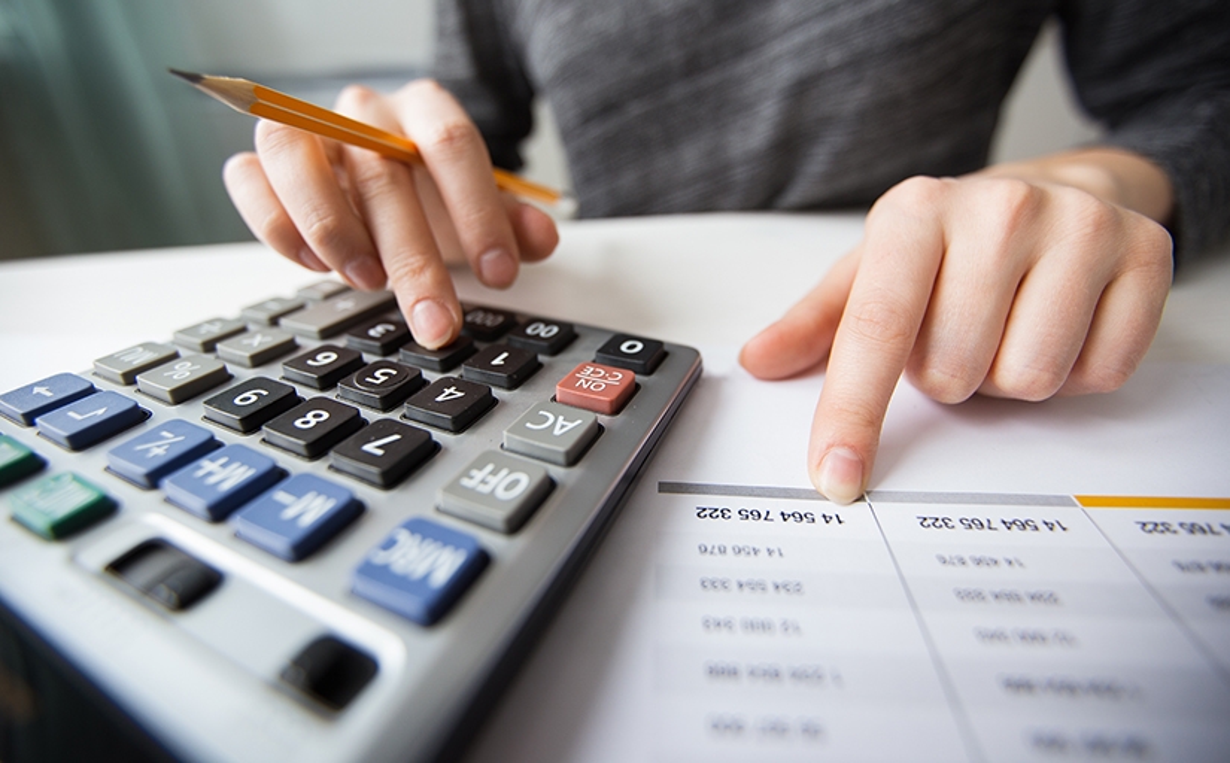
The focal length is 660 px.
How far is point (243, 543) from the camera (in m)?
0.153
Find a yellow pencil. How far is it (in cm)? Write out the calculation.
Location: (337, 125)
Opposite edges: (173, 72), (564, 197)
Apparent size = sqrt((564 - 173)^2 + (197 - 72)^2) = 410 px
Actual size: about 14.0 cm
Distance = focal length * actual size / apparent size = 660 * 14.0 / 410 = 22.5 cm
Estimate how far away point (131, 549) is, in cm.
15.3
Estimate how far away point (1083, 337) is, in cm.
20.2
